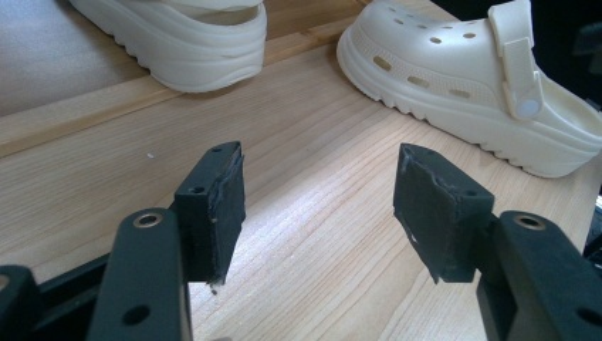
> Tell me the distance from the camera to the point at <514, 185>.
28.2 cm
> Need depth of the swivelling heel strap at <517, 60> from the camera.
23.7 cm
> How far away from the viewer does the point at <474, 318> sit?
19.1 cm
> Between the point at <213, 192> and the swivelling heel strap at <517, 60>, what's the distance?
26.2 cm
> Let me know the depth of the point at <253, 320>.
15.7 cm
